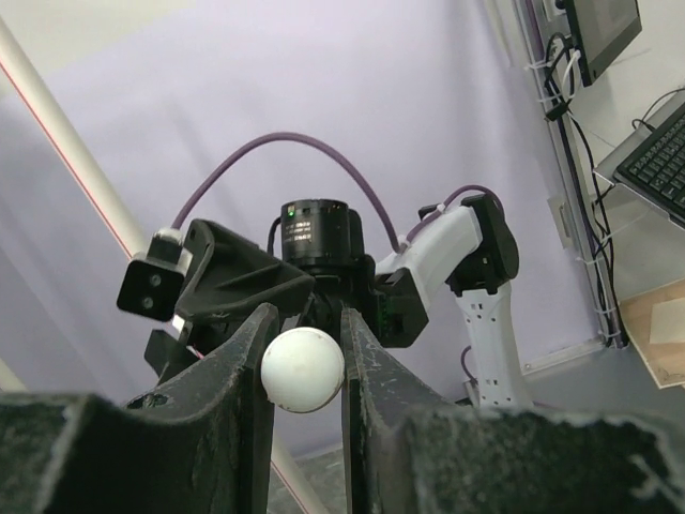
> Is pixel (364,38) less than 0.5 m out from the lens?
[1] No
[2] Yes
1
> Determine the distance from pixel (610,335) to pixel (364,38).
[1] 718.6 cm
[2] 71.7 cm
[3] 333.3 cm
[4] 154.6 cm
2
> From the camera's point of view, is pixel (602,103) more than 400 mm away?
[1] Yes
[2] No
1
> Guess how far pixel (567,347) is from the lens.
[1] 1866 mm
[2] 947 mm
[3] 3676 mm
2
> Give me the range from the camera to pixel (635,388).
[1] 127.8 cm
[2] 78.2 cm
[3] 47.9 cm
2
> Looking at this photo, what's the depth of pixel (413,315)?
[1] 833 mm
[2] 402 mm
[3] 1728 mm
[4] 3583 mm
2
